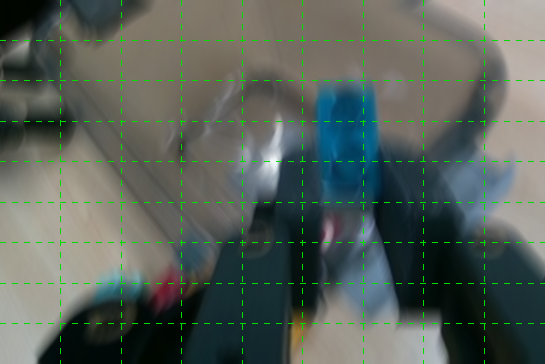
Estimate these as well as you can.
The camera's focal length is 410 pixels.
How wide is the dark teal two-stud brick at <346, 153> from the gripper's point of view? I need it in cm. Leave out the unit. 1.6
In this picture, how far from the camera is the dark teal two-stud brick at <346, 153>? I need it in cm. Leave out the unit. 10.5
